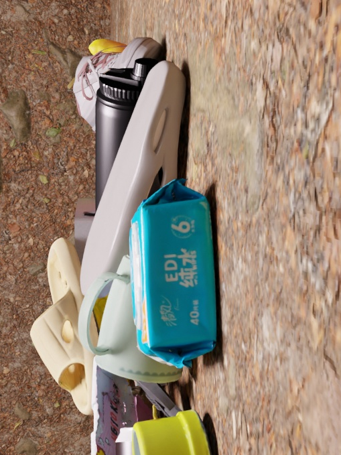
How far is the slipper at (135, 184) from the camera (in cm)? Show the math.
Edges: (174, 63), (85, 294)
Physical size parallel to the image plane ~ 26.1 cm
Apparent size = sqrt((174 - 85)**2 + (294 - 63)**2) = 248 px
Focal length ~ 610 px
Depth = focal length * physical size / apparent size = 610 * 26.1 / 248 = 64.2 cm
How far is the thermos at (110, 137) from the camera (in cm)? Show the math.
Edges: (156, 59), (95, 206)
Physical size parallel to the image plane ~ 19.0 cm
Apparent size = sqrt((156 - 95)**2 + (206 - 59)**2) = 159 px
Depth = focal length * physical size / apparent size = 610 * 19.0 / 159 = 72.9 cm
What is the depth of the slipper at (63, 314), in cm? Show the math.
Edges: (59, 238), (85, 415)
Physical size parallel to the image plane ~ 24.2 cm
Apparent size = sqrt((85 - 59)**2 + (415 - 238)**2) = 179 px
Depth = focal length * physical size / apparent size = 610 * 24.2 / 179 = 82.5 cm
